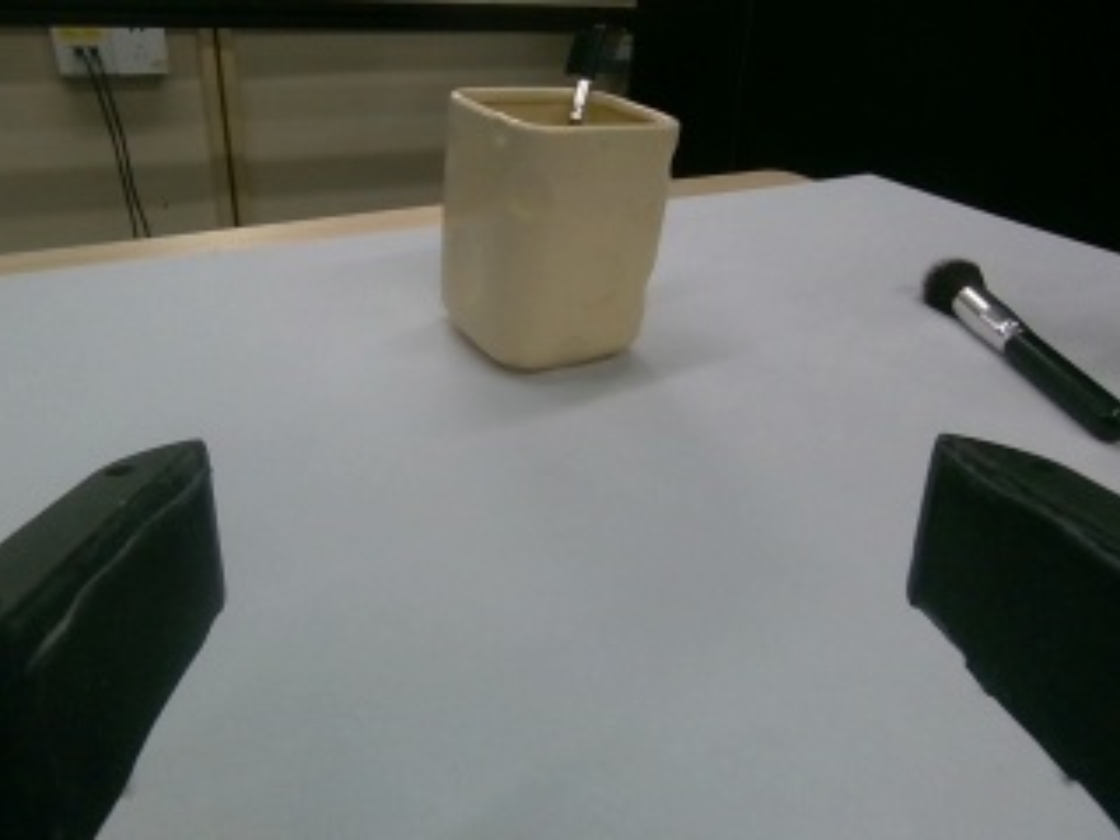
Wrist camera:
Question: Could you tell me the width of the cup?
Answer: 0.097 meters wide.

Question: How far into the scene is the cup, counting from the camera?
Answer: I'd say 0.293 meters.

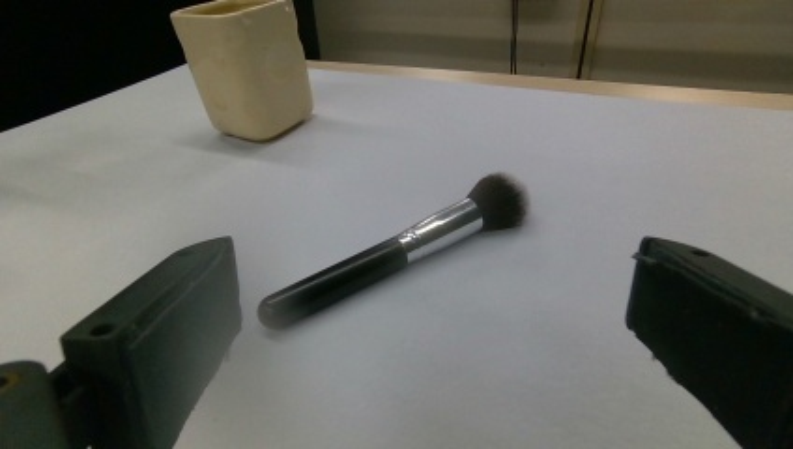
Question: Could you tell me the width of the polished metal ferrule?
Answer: 0.020 meters wide.

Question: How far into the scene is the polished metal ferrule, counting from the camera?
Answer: I'd say 0.228 meters.

